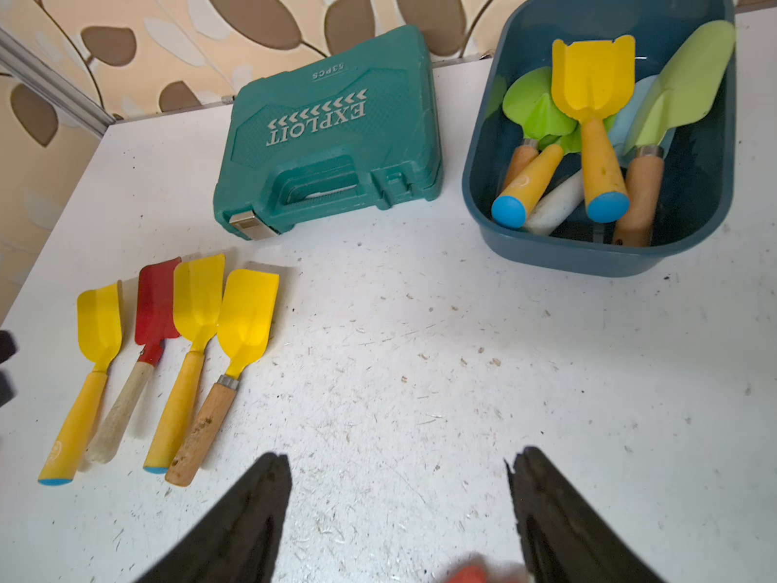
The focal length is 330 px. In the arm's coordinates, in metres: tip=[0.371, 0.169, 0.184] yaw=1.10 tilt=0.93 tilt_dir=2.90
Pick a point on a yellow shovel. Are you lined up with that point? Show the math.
Yellow shovel: pixel (593, 86)
Spot straight below the gripper: (460, 457)
Gap right in the image ≈ 0.141 m
Gap up in the image ≈ 0.276 m
Image right, in the arm's axes = (cos(yaw), sin(yaw)) = (cos(1.10), sin(1.10)) = (0.454, 0.891)
Image up, in the arm's axes = (-sin(yaw), cos(yaw)) = (-0.891, 0.454)
Move = gap right · image right + gap up · image up = 0.141 · (0.454, 0.891) + 0.276 · (-0.891, 0.454) = (-0.182, 0.251) m
Goal = tip + move = (0.371, 0.169) + (-0.182, 0.251) = (0.189, 0.420) m
Length of the move = √((-0.182)² + 0.251²) = 0.310 m
Lined up (within 0.02 m)? 0.310 ≥ 0.02, so no
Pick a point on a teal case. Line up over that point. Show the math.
Teal case: pixel (327, 151)
Spot straight below the gripper: (460, 457)
Gap right in the image ≈ -0.103 m
Gap up in the image ≈ 0.253 m
Image right, in the arm's axes = (cos(yaw), sin(yaw)) = (cos(1.10), sin(1.10)) = (0.454, 0.891)
Image up, in the arm's axes = (-sin(yaw), cos(yaw)) = (-0.891, 0.454)
Move = gap right · image right + gap up · image up = -0.103 · (0.454, 0.891) + 0.253 · (-0.891, 0.454) = (-0.272, 0.023) m
Goal = tip + move = (0.371, 0.169) + (-0.272, 0.023) = (0.099, 0.192) m
Length of the move = √((-0.272)² + 0.023²) = 0.273 m
Lined up before moving (within 0.02 m)? 0.273 ≥ 0.02, so no
